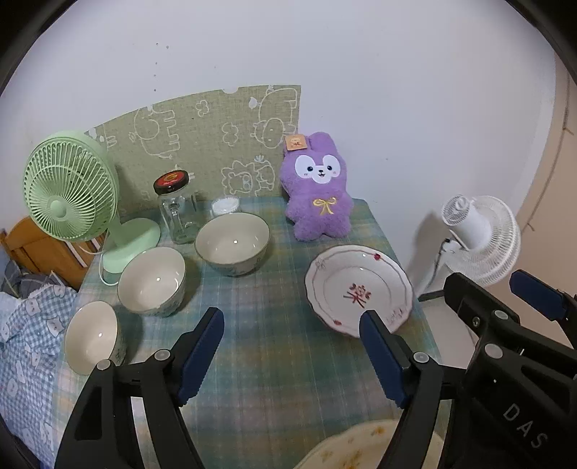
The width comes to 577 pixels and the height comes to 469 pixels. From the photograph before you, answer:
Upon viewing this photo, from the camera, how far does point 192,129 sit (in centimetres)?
38.5

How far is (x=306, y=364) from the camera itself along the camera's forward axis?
27.2cm

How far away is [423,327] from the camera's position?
30.3cm

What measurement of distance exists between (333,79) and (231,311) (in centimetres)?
47.8

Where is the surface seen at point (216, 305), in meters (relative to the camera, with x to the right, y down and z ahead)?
(-0.120, 0.086, 0.334)

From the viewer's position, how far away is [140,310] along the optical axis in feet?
0.830

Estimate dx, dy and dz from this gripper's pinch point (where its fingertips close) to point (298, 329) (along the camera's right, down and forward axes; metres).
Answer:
(0.011, 0.078, 0.179)

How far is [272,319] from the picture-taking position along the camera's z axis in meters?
0.322

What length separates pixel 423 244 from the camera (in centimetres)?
74.3

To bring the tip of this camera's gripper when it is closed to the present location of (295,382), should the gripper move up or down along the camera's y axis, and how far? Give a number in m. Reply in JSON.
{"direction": "down", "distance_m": 0.136}

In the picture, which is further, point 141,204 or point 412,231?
point 412,231

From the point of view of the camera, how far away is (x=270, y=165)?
0.477 metres

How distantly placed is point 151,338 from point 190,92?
46.1 centimetres

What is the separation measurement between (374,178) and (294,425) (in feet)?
1.821

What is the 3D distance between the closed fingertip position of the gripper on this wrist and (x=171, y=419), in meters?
0.095

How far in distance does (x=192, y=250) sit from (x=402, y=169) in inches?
21.63

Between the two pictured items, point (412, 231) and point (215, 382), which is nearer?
point (215, 382)

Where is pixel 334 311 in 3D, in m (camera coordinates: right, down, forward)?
(0.066, 0.090, 0.323)

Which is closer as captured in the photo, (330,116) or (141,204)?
(330,116)

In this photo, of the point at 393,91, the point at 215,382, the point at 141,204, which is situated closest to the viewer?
the point at 215,382

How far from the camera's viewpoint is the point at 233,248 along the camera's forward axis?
1.268 feet

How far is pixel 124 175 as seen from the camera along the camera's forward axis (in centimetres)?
41.7

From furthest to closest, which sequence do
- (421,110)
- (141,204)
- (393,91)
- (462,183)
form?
(462,183) > (141,204) > (421,110) > (393,91)

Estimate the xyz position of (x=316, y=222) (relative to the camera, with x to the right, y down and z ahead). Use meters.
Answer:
(0.047, -0.056, 0.409)

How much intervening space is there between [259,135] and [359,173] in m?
0.262

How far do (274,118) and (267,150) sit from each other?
0.251 ft

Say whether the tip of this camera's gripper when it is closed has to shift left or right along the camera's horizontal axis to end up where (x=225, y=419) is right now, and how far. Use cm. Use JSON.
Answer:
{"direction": "left", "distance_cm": 8.3}
